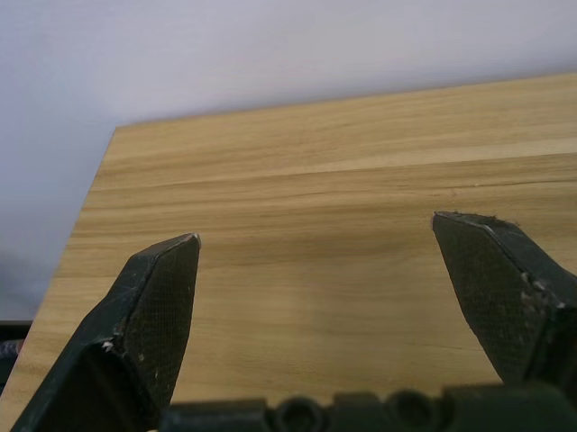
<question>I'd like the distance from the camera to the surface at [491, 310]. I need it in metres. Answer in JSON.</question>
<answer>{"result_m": 0.075}</answer>
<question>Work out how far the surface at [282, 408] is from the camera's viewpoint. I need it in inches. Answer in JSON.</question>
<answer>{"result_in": 2.3}</answer>
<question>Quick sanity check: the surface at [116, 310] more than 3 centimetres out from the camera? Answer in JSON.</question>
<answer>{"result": true}</answer>
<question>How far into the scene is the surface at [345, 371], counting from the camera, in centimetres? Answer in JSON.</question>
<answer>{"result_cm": 13.3}</answer>
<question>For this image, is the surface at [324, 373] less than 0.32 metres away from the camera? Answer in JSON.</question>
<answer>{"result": true}</answer>
